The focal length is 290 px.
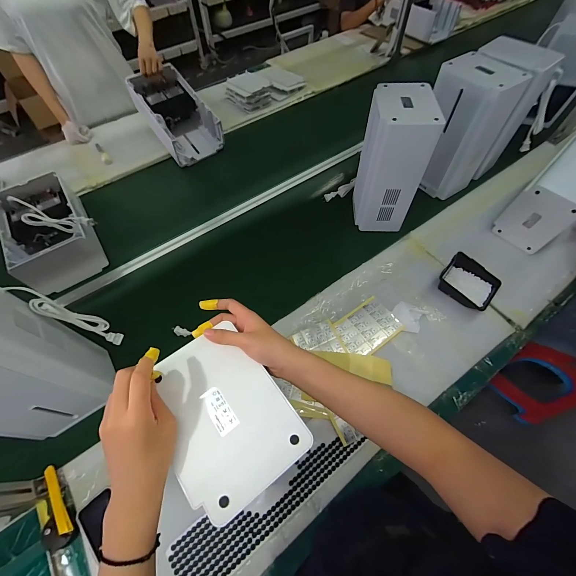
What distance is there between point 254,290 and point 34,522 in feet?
2.381

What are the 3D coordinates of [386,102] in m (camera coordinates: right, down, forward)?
(0.238, -0.451, 0.702)

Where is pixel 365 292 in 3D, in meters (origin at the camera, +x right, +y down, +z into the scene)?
(0.218, 0.013, 0.814)

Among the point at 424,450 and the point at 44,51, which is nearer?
the point at 424,450

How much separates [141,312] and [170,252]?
205mm

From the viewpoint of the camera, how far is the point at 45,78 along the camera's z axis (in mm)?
1112

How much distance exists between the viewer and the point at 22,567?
542 mm

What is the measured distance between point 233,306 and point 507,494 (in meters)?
0.359

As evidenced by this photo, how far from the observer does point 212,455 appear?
323 mm

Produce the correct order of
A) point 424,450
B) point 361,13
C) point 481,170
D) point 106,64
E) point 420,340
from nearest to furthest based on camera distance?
point 424,450, point 420,340, point 481,170, point 106,64, point 361,13

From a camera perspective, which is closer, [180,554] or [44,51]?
[180,554]

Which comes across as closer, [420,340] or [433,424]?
[433,424]

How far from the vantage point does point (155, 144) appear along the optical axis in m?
1.244

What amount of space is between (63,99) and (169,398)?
1.415m

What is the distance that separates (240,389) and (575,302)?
45.34 inches

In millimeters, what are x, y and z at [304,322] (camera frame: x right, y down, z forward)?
(43, 93, 764)

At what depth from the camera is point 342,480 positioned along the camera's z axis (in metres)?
0.601

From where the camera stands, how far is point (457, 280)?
0.803 m

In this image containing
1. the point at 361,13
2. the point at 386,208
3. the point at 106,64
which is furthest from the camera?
the point at 361,13

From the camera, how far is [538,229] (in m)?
0.818

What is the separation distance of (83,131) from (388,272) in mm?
1357

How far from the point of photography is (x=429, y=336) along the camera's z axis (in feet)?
2.470

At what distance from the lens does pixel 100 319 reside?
0.643 meters
